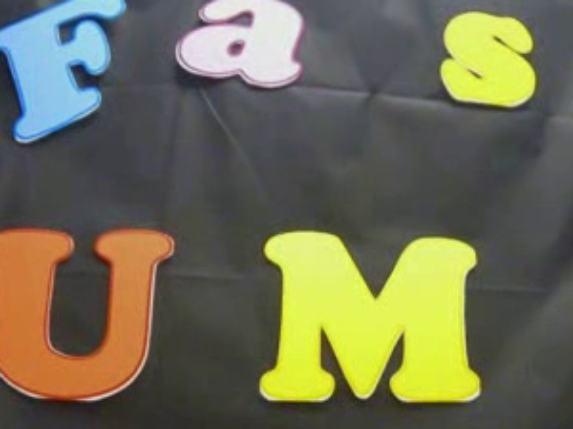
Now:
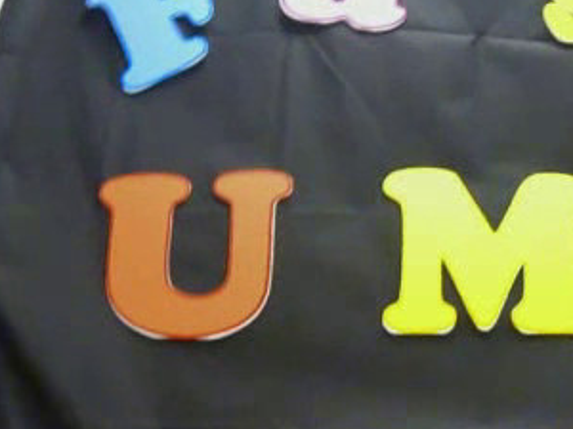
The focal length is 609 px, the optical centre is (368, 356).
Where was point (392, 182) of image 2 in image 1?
[274, 245]
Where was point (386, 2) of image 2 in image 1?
[283, 57]
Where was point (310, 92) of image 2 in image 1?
[198, 149]
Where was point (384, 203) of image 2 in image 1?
[266, 266]
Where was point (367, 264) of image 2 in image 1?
[246, 329]
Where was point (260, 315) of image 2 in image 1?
[138, 378]
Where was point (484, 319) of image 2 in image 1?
[362, 386]
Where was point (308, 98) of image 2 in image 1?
[196, 155]
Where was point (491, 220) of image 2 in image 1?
[373, 286]
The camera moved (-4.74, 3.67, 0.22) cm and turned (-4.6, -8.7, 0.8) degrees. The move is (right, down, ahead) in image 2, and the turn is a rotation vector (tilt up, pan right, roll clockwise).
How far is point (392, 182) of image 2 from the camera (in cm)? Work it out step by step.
Same point in image 1: (274, 245)
Lens distortion: too large to triangulate
Depth by eye ≈ 88.2 cm
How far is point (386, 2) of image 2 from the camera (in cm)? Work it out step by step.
Same point in image 1: (283, 57)
Lens distortion: too large to triangulate
Depth by eye ≈ 87.9 cm
